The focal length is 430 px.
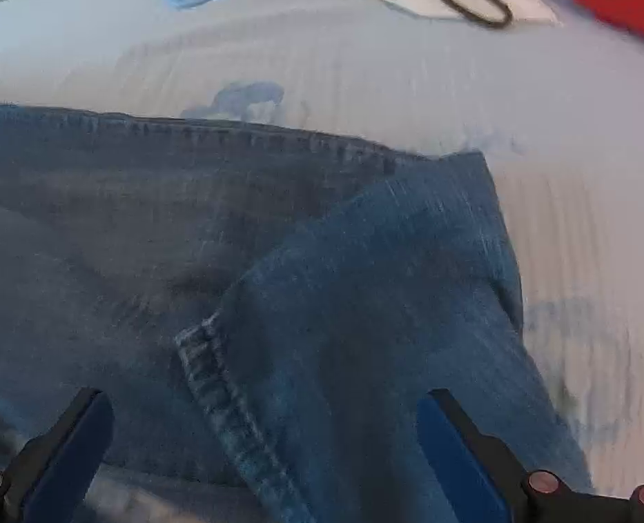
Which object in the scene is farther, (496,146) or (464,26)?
(464,26)

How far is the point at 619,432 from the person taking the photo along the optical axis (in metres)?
0.169

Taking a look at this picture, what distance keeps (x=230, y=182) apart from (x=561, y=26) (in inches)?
13.38

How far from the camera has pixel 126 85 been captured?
0.872ft

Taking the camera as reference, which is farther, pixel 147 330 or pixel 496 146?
pixel 496 146

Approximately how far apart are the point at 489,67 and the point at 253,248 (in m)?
0.221

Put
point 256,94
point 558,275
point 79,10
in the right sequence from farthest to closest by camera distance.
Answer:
point 79,10 > point 256,94 > point 558,275

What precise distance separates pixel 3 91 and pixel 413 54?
34.3 cm

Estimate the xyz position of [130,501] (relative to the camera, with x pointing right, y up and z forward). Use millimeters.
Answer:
(-84, -110, 157)

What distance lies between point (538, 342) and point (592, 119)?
18.4 cm

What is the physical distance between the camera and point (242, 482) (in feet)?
0.507

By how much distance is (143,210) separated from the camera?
0.206 metres

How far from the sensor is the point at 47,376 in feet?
0.521

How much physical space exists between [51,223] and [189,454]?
14.6cm

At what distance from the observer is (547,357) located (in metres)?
0.187

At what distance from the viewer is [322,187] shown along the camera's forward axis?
21.2 cm

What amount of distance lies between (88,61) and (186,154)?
16.5 cm

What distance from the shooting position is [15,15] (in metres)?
0.341

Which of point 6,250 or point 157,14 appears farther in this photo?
point 157,14

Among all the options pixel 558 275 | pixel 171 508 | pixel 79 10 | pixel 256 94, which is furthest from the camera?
pixel 79 10

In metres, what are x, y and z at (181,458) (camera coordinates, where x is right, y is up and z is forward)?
(-0.057, -0.082, 0.157)

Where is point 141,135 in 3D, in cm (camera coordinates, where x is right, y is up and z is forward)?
(-10.5, 7.6, 22.9)

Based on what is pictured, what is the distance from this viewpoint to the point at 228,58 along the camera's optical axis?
0.273 meters
